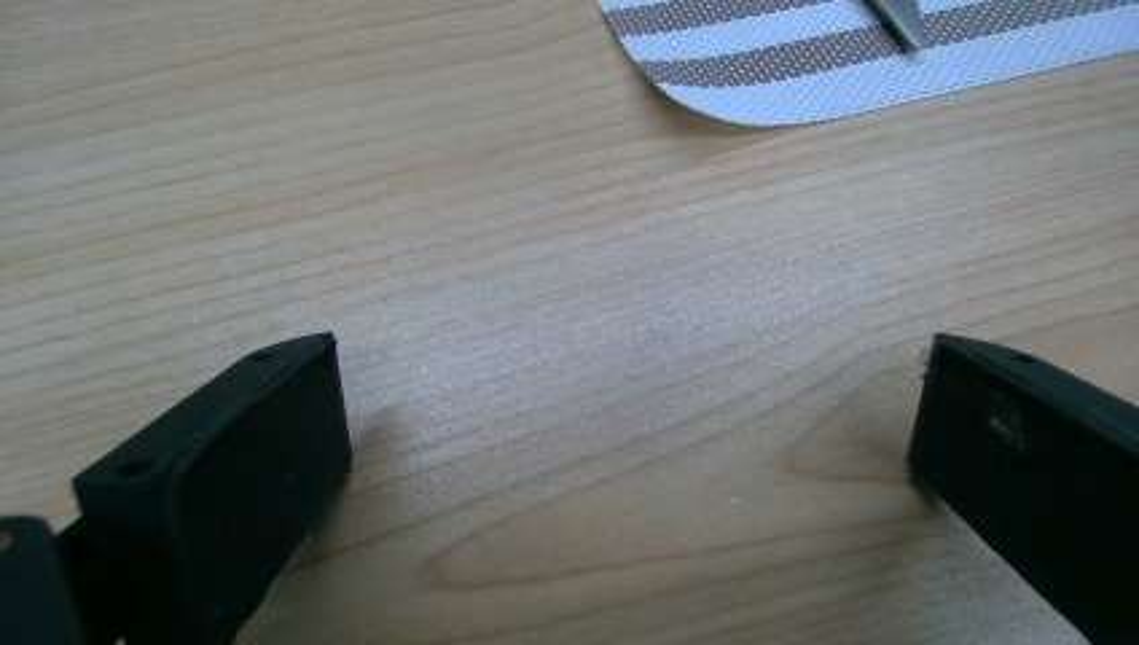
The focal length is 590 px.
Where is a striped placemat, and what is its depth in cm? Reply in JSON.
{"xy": [761, 60], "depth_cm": 13.7}
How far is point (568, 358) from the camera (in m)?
0.11
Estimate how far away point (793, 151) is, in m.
0.13
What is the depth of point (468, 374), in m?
0.10
